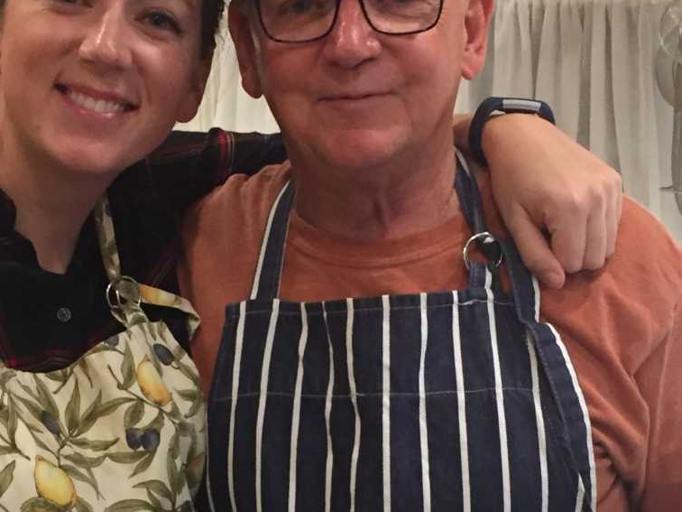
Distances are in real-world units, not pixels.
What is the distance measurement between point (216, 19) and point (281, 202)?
0.17 m

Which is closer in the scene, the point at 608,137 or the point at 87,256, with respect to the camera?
the point at 87,256

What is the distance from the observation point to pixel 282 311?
1062 millimetres

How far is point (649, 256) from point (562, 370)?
132mm

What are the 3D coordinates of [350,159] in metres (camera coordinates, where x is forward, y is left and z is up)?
(1.02, -0.01, 0.08)

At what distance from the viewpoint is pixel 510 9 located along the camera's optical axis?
2.19 metres

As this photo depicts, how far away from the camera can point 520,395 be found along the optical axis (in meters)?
1.01

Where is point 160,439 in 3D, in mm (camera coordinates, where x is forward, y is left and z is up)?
(1005, 145, -147)

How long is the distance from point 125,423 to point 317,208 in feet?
0.83

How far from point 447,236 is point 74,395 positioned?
0.34m

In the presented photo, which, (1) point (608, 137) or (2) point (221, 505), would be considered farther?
(1) point (608, 137)

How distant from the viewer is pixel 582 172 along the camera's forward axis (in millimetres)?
1065

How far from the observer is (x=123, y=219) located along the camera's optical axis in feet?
3.79

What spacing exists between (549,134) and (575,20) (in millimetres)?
1070

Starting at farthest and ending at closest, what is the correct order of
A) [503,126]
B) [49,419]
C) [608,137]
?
[608,137]
[503,126]
[49,419]

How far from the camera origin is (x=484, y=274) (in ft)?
3.45

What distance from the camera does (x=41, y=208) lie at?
3.47 ft

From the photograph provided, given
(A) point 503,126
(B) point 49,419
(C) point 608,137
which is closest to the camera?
(B) point 49,419

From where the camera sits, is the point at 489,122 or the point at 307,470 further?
the point at 489,122

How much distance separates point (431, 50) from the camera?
1028 millimetres

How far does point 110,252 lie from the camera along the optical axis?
1091mm

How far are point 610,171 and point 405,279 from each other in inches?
7.9

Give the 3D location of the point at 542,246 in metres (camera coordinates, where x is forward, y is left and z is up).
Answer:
(1.04, -0.16, 0.01)
